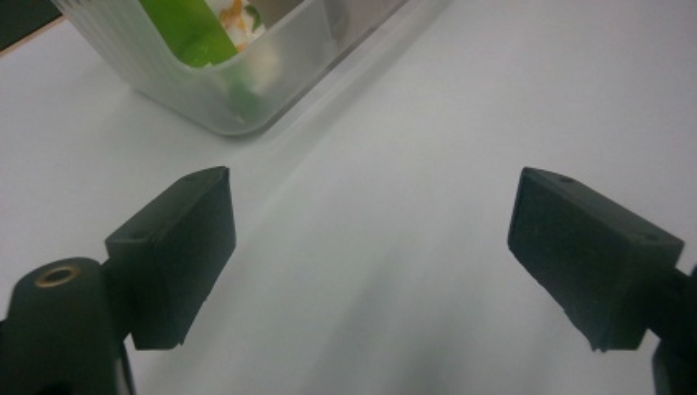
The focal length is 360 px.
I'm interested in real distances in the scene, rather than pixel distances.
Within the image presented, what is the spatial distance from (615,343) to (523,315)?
2.33 inches

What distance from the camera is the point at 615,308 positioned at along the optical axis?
7.0cm

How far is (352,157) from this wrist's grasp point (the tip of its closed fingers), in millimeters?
80

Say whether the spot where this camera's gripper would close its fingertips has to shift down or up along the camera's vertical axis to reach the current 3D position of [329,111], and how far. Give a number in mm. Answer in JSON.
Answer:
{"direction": "up", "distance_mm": 46}

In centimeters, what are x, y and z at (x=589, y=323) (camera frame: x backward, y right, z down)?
(-7.7, 5.2, 2.7)

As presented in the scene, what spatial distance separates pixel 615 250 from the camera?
0.069 metres

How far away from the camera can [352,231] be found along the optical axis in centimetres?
16.0

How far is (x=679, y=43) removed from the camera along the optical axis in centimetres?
20.6

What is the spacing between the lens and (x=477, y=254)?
0.146 m

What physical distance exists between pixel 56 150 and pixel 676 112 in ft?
1.143

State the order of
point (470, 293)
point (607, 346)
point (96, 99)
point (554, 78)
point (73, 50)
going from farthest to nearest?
point (73, 50) > point (96, 99) > point (554, 78) > point (470, 293) > point (607, 346)

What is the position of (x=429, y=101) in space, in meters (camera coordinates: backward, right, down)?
(-0.204, 0.046, -0.055)

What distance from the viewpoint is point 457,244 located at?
15.0cm

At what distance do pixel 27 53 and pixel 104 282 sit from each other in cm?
35.6

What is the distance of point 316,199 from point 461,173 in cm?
7.1

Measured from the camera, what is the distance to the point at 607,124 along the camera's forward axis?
0.585 ft

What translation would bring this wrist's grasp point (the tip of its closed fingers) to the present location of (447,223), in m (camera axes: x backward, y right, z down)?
(-0.049, 0.039, 0.016)

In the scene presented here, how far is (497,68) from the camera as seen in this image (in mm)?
214

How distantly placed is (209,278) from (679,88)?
0.243 meters

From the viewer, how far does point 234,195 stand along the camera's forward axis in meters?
0.181

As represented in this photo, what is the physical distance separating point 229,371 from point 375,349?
0.055 meters

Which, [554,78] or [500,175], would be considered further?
[554,78]

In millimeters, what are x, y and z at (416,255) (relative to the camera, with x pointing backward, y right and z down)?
(-149, 29, 24)

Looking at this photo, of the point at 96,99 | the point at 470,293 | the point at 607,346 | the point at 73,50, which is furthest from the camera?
the point at 73,50

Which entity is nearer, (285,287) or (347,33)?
(285,287)

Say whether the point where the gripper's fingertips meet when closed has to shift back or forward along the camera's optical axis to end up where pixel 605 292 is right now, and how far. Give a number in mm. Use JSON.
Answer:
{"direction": "back", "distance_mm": 36}

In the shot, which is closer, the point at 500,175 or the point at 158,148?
the point at 500,175
